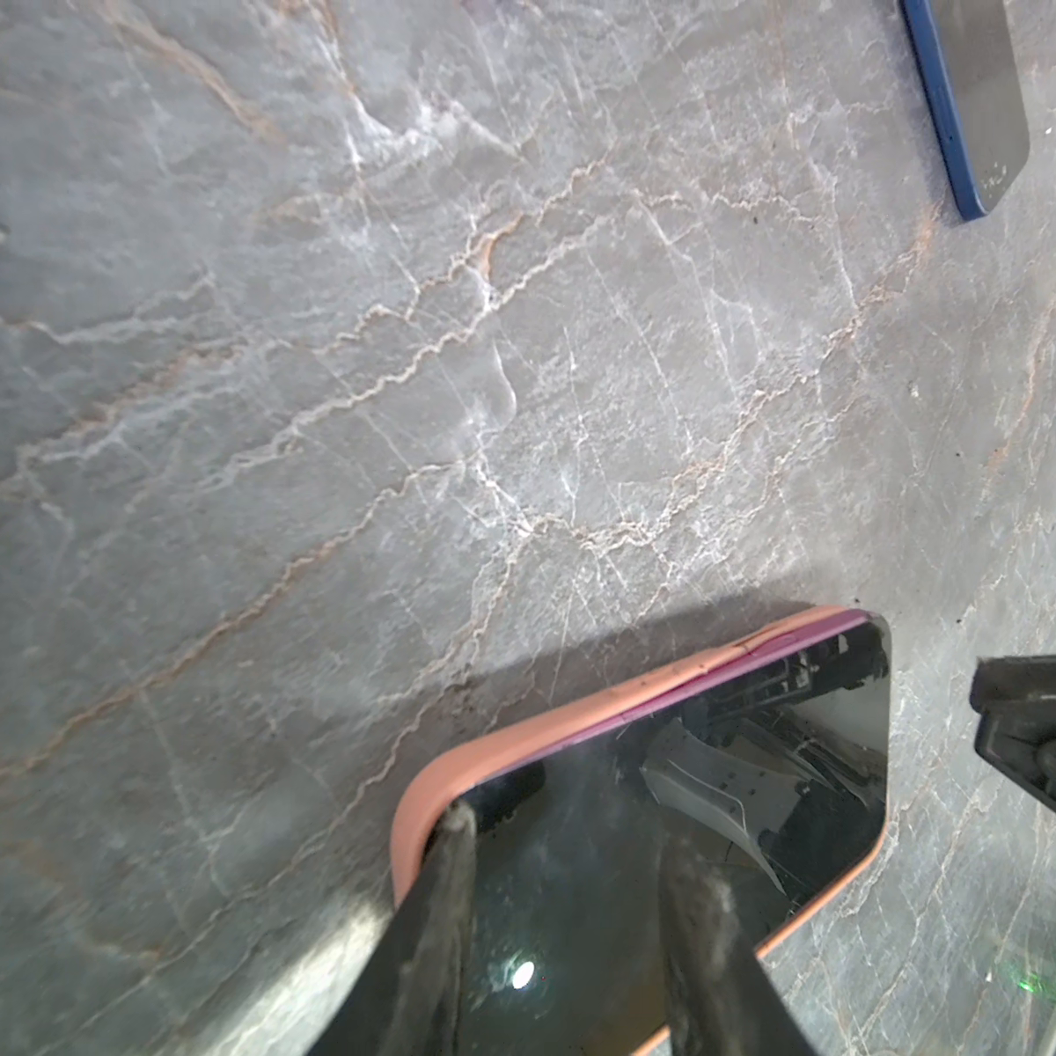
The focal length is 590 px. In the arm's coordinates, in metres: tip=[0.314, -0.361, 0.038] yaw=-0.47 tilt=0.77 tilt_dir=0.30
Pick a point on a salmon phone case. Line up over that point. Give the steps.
Salmon phone case: pixel (523, 742)
Where the gripper would land: (502, 820)
Error right in the picture ≈ 0.003 m
Error up in the picture ≈ 0.013 m
Picture right, in the arm's axes = (cos(yaw), sin(yaw)) = (cos(-0.47), sin(-0.47)) = (0.892, -0.453)
Picture up, in the arm's axes = (-sin(yaw), cos(yaw)) = (0.453, 0.892)
Move = error right × picture right + error up × picture up = 0.003 × (0.892, -0.453) + 0.013 × (0.453, 0.892) = (0.009, 0.010) m
Goal = tip + move = (0.314, -0.361) + (0.009, 0.010) = (0.323, -0.351) m
Distance to move = √(0.009² + 0.010²) = 0.013 m
Lined up before moving (within 0.02 m)? 0.013 < 0.02, so yes
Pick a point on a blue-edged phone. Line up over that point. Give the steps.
Blue-edged phone: pixel (963, 41)
Where the gripper would land: (502, 820)
Error right in the picture ≈ 0.200 m
Error up in the picture ≈ 0.231 m
Picture right, in the arm's axes = (cos(yaw), sin(yaw)) = (cos(-0.47), sin(-0.47)) = (0.892, -0.453)
Picture up, in the arm's axes = (-sin(yaw), cos(yaw)) = (0.453, 0.892)
Move = error right × picture right + error up × picture up = 0.200 × (0.892, -0.453) + 0.231 × (0.453, 0.892) = (0.283, 0.115) m
Goal = tip + move = (0.314, -0.361) + (0.283, 0.115) = (0.597, -0.246) m
Distance to move = √(0.283² + 0.115²) = 0.305 m
Lined up before moving (within 0.02 m)? 0.305 ≥ 0.02, so no
